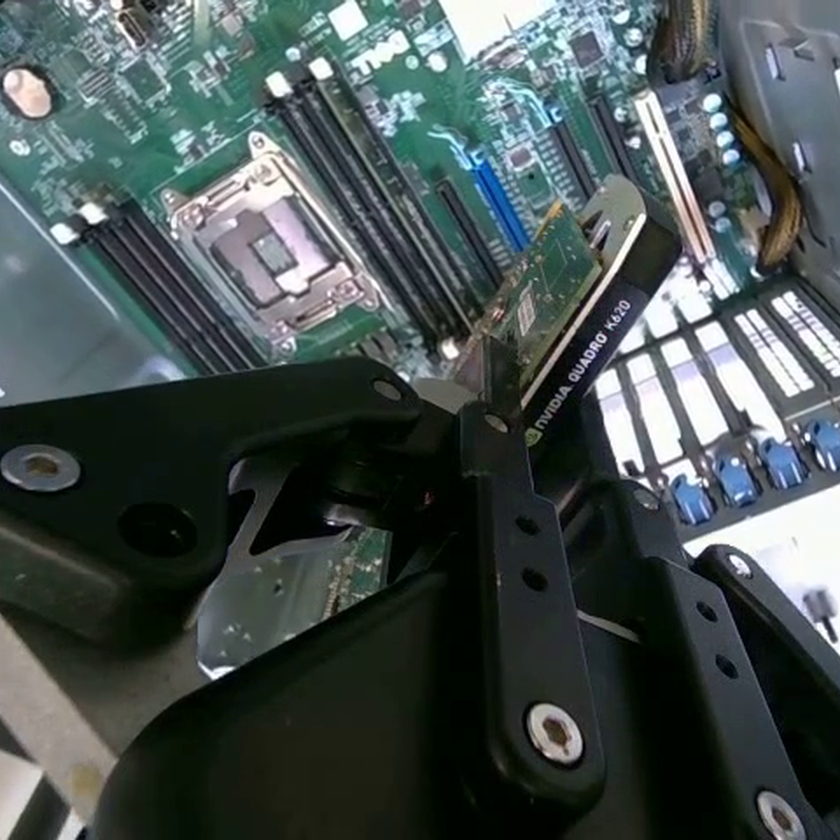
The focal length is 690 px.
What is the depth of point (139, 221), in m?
0.346
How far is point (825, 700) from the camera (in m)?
0.091
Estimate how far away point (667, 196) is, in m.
0.343
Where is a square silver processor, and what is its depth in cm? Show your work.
Location: (258, 231)
Edges: (223, 179), (319, 323)
Size in the image = √((319 − 223)² + (323 − 179)²) = 173 px
Real size ≈ 8.5 cm
Distance from the camera = focal length × real size ÷ size in the image = 690 × 8.5 ÷ 173 = 33.9 cm
